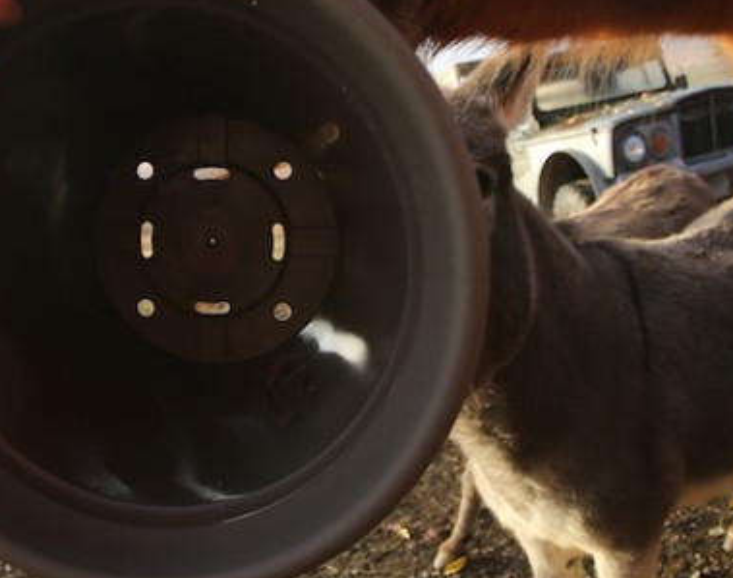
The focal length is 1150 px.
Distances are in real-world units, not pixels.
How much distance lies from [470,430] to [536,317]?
0.41 meters

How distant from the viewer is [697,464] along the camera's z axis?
3.99 m

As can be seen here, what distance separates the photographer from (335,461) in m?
1.61

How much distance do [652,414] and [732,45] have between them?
1.77m

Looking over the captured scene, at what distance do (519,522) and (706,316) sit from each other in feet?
3.39

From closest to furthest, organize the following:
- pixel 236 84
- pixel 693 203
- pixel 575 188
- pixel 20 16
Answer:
pixel 20 16, pixel 236 84, pixel 693 203, pixel 575 188

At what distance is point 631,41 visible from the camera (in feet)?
7.99

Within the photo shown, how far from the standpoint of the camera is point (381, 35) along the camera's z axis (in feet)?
4.60

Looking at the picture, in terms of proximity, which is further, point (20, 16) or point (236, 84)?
point (236, 84)

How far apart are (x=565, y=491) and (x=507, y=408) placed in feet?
1.00

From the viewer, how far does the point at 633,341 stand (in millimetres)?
4025

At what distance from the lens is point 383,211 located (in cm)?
169

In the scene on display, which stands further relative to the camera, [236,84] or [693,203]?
[693,203]

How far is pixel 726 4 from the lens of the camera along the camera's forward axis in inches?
84.6

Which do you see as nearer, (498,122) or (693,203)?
(498,122)

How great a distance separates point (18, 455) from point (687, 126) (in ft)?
29.3

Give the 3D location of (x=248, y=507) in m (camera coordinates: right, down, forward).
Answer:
(-0.17, 0.30, 1.65)

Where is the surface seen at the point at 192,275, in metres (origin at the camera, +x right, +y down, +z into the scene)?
(-0.29, -0.02, 1.88)

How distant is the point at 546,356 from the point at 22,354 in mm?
2239

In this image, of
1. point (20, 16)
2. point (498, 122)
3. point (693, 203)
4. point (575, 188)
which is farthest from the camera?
point (575, 188)

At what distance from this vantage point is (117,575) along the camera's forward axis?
1.56 metres

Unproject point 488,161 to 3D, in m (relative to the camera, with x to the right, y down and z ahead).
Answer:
(0.36, -0.39, 3.50)

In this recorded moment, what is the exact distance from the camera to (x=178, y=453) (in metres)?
1.86
